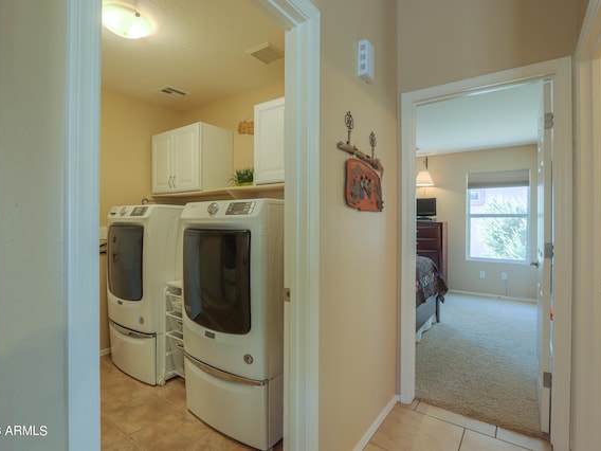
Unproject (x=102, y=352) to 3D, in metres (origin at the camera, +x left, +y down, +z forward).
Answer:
(1.86, 1.19, 2.88)

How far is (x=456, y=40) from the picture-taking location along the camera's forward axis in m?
1.87

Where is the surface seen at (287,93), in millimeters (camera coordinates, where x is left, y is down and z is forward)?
(54, -558, 1270)

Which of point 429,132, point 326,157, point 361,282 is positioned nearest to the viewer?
point 326,157

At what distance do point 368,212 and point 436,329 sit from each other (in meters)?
2.49

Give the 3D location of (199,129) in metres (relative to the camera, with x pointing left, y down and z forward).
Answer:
(0.94, -0.90, 2.84)

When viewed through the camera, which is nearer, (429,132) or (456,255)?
(429,132)

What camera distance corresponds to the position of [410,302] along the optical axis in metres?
2.07

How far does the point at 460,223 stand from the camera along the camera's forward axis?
5309 millimetres

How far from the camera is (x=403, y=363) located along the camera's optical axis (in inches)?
81.3

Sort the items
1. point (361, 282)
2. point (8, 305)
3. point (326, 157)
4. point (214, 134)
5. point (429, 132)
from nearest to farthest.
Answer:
point (8, 305) → point (326, 157) → point (361, 282) → point (214, 134) → point (429, 132)

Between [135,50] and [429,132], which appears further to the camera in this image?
[429,132]

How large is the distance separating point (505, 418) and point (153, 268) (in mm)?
2650

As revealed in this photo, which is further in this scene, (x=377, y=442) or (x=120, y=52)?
(x=120, y=52)

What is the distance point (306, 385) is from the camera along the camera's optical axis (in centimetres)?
123

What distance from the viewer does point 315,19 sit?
124 centimetres

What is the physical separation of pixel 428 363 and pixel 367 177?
6.33 ft

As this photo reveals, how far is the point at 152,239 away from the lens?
94.3 inches

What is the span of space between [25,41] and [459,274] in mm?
5957

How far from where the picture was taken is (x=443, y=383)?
229cm

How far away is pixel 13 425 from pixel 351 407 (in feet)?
4.69

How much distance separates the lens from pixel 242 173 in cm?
277

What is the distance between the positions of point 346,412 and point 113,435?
142cm
